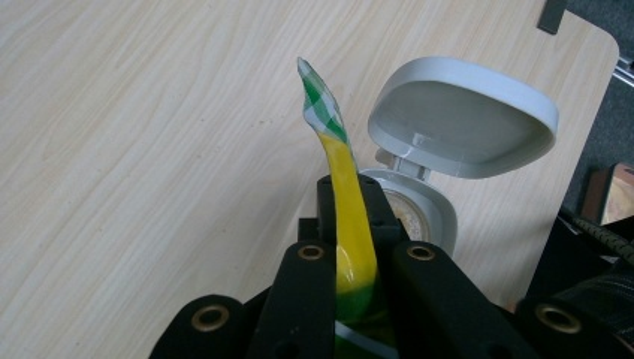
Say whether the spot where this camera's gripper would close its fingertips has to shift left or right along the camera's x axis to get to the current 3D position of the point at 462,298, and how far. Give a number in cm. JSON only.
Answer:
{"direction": "right", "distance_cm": 1.7}

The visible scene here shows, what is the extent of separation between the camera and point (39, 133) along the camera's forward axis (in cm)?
27.6

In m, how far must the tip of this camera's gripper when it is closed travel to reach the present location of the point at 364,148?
0.192

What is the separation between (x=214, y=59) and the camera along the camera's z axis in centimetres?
30.4

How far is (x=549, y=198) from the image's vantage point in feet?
1.002

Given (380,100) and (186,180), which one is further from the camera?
(186,180)

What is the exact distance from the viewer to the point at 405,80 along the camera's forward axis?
0.127m

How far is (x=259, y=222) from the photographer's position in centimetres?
27.6

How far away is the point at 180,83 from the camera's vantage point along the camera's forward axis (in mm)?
296

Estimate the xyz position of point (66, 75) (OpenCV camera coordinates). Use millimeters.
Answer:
(-225, -94, 289)

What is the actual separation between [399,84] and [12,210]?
317 mm

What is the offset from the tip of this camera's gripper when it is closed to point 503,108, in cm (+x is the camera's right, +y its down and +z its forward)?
(6.4, -3.6, 1.4)

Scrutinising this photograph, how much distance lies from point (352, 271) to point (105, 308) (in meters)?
0.260

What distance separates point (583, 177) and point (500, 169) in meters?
1.146

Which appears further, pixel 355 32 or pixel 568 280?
pixel 568 280

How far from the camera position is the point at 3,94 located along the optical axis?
0.921ft

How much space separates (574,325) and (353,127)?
0.845 feet

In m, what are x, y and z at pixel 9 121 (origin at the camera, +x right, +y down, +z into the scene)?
(-0.264, -0.050, 0.277)

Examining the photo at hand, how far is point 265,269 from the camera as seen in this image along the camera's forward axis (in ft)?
0.882

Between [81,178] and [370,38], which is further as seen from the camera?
[370,38]

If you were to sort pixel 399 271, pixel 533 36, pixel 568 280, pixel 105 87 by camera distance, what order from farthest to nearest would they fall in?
pixel 568 280
pixel 533 36
pixel 105 87
pixel 399 271

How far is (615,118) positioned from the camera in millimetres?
1066

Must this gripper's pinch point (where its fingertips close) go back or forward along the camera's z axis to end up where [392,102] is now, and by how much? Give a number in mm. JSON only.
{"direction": "forward", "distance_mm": 38}

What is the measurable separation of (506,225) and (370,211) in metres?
0.258

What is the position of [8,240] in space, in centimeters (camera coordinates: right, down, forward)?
(-24.6, 4.8, 25.7)

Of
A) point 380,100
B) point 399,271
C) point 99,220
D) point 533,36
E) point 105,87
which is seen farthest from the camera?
point 533,36

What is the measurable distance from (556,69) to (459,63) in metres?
0.299
